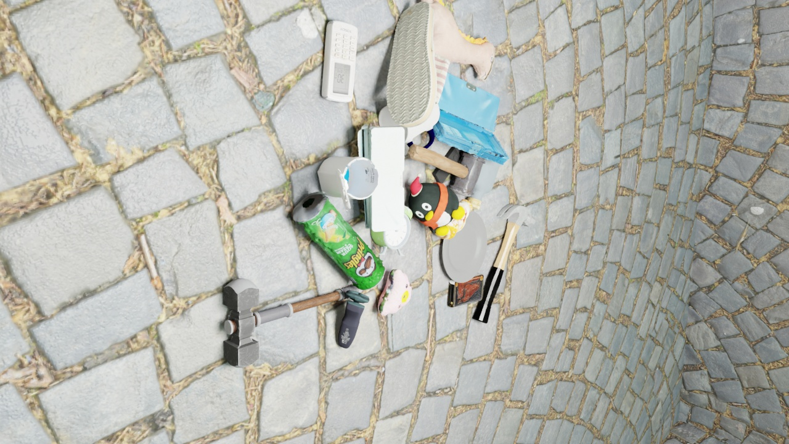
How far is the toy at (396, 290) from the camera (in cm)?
121.4
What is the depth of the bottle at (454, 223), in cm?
129.7
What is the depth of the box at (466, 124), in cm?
125.0
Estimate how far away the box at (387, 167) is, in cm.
108.4
